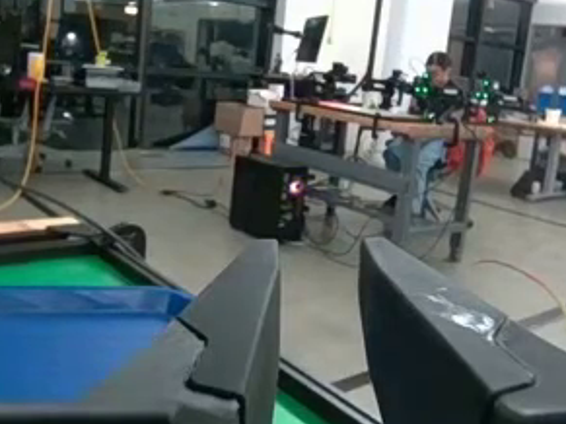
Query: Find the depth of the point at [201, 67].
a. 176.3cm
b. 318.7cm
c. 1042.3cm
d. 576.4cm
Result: d
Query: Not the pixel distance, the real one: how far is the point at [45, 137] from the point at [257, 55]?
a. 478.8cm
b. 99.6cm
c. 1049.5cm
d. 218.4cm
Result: d
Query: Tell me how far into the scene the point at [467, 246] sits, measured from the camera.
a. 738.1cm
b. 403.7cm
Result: b
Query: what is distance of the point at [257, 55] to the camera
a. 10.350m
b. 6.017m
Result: b
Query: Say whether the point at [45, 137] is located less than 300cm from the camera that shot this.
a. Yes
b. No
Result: b
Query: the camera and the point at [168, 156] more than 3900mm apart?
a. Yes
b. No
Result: a
